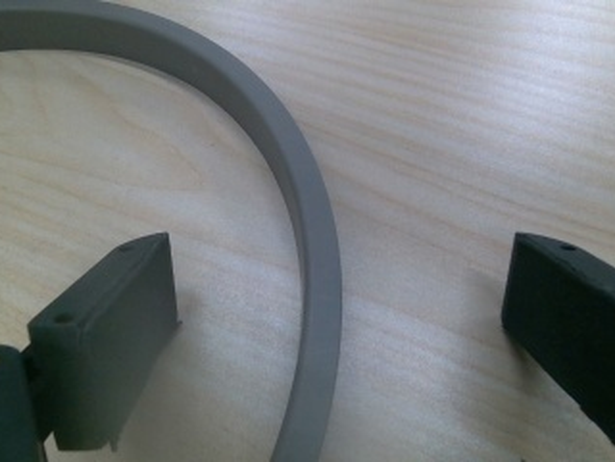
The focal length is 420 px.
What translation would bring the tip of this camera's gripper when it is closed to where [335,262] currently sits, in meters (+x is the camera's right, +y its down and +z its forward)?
(-0.001, 0.001, -0.020)

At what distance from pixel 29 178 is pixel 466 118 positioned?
135 mm

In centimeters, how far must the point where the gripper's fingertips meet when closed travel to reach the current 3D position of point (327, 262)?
2.0

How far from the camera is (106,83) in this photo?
0.14m

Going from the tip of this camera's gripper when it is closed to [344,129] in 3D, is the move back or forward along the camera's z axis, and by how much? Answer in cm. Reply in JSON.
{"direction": "forward", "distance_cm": 1.8}

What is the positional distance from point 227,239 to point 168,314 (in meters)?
0.03

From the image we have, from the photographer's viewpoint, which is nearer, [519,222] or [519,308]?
[519,308]

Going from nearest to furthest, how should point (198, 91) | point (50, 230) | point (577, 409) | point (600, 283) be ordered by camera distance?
1. point (600, 283)
2. point (577, 409)
3. point (50, 230)
4. point (198, 91)

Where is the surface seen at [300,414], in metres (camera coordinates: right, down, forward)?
(-0.001, 0.033, 0.074)

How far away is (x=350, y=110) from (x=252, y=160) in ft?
0.12

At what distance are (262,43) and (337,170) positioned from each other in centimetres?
6.2

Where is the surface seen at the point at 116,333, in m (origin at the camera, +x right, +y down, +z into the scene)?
(-0.029, 0.016, 0.064)

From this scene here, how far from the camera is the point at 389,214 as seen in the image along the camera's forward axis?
0.12 metres

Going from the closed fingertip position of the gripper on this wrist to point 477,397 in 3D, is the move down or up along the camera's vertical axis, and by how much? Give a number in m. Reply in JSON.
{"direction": "down", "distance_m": 0.031}

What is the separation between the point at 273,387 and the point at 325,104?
3.47 inches

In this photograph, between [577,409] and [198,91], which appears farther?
[198,91]

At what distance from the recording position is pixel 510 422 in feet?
0.30

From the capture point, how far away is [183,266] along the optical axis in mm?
109

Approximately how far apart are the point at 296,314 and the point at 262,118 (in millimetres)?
54

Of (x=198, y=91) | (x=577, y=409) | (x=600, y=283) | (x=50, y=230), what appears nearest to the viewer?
(x=600, y=283)

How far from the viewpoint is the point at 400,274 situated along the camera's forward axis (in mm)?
108

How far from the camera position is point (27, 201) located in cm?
11.8

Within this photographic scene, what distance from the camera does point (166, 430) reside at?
90 mm

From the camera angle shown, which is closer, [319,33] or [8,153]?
[8,153]

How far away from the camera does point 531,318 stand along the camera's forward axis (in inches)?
3.19

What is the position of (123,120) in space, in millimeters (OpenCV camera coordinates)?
(-59, -36, 133)

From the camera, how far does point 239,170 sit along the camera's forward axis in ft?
0.40
